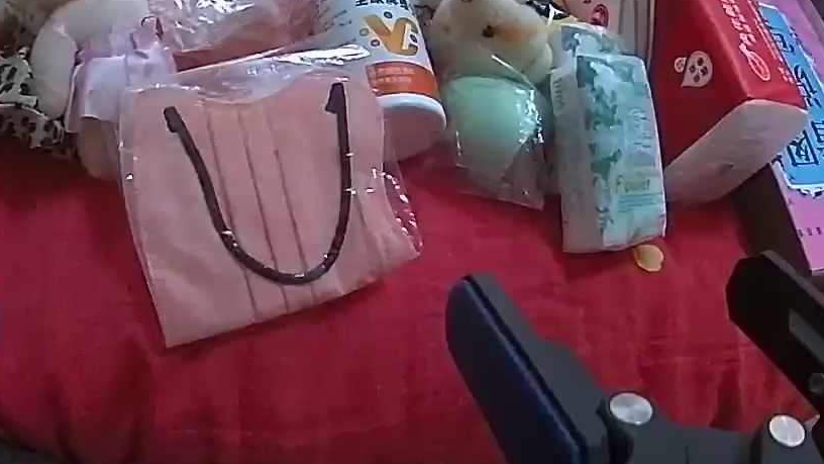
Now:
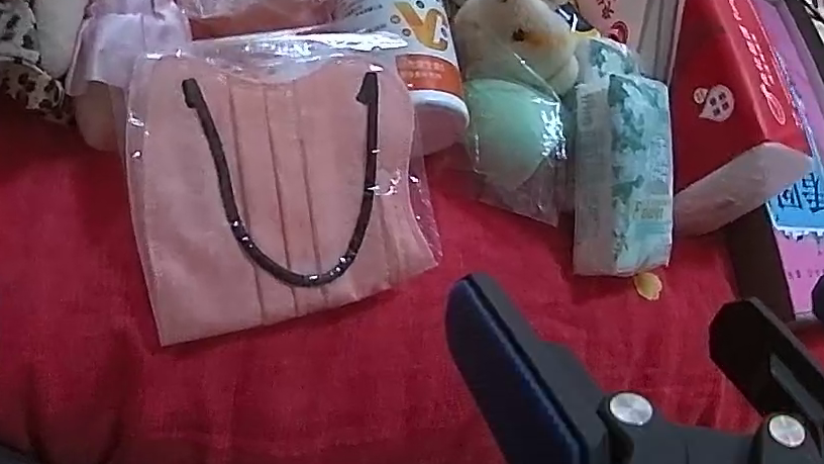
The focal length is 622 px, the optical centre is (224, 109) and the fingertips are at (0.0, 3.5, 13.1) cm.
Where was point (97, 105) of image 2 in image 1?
[93, 139]
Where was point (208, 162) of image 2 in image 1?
[193, 179]
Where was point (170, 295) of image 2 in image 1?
[171, 302]
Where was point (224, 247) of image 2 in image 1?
[215, 254]
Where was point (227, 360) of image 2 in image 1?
[228, 358]
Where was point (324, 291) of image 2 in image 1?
[312, 288]
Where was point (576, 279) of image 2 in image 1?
[567, 258]
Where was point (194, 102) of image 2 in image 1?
[175, 127]
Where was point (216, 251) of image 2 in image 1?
[208, 259]
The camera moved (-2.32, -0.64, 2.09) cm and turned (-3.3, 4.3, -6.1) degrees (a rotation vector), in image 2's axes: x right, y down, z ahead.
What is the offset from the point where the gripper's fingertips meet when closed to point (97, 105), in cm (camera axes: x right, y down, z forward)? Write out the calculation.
In image 1: (93, 139)
Lens distortion: small
Without the rotation = (93, 139) rotated by (3.3, -4.3, 6.1) degrees = (43, 87)
Disparity in x = 43 - 97 = -54 px
Pixels from centre = 43 - 224 = -181 px
Depth = (focal length * move right - pixels from centre * move ahead) / disparity = (622 * (-2.32) - (-181) * 2.09) / (-54) = (-1443.04 - (-378.29)) / (-54) = -1064.75 / (-54) = 19.7 cm
Right of the camera = (x - centre x) * depth / focal length = (97 - 224) * 19.7 / 622 = -4.0 cm
Down from the camera = (y - centre y) * depth / focal length = (105 - 109) * 19.7 / 622 = -0.1 cm
From the fingertips = (right, down, depth) - fingertips = (-4.0, -0.1, 19.7) - (0.0, 3.5, 13.1) = (-4.0, -3.6, 6.6) cm
Between the fingers? no
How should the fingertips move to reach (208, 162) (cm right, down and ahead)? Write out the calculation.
In image 1: (193, 179)
Lens distortion: small
Without the rotation = (193, 179) rotated by (3.3, -4.3, 6.1) degrees = (141, 137)
Disparity in x = 141 - 208 = -67 px
Pixels from centre = 141 - 224 = -83 px
Depth = (focal length * move right - pixels from centre * move ahead) / disparity = (622 * (-2.32) - (-83) * 2.09) / (-67) = (-1443.04 - (-173.47)) / (-67) = -1269.57 / (-67) = 18.9 cm
Right of the camera = (x - centre x) * depth / focal length = (208 - 224) * 18.9 / 622 = -0.5 cm
Down from the camera = (y - centre y) * depth / focal length = (162 - 109) * 18.9 / 622 = 1.6 cm
From the fingertips = (right, down, depth) - fingertips = (-0.5, 1.6, 18.9) - (0.0, 3.5, 13.1) = (-0.5, -1.9, 5.8) cm
Between the fingers? no
